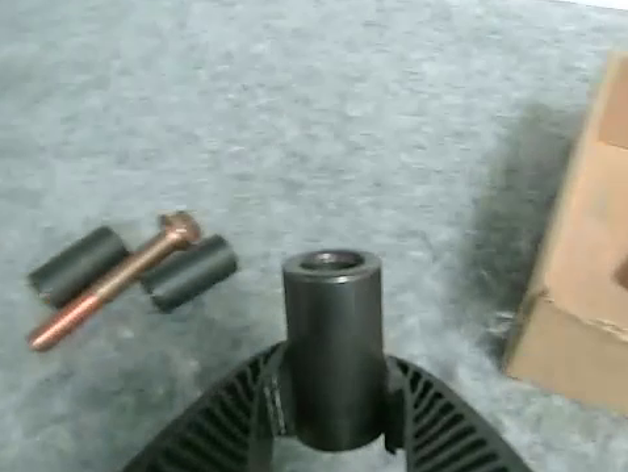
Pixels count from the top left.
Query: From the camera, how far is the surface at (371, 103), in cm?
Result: 32.2 cm.
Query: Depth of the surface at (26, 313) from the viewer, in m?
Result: 0.237 m.
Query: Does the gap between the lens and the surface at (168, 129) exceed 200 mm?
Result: Yes.
